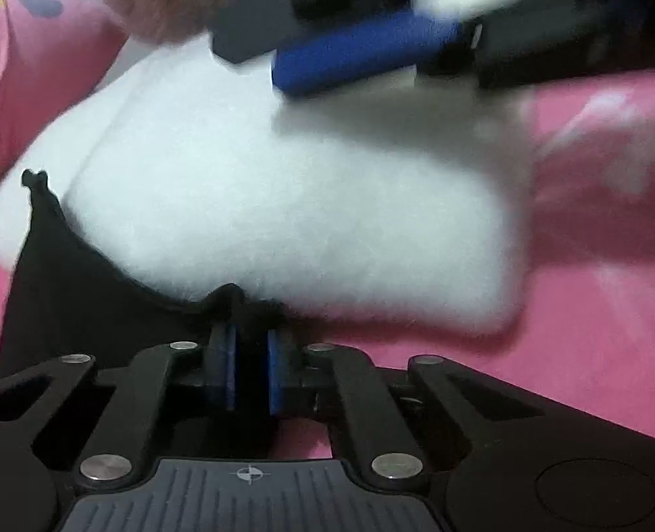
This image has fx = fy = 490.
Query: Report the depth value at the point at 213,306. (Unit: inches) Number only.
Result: 5.4
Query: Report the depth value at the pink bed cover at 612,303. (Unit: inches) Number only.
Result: 4.9
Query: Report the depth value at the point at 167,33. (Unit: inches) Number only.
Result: 10.6
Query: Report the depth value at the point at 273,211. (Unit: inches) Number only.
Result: 5.2
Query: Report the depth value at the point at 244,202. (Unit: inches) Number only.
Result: 5.4
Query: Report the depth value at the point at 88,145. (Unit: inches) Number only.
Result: 8.5
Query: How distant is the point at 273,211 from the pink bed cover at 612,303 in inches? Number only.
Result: 4.0
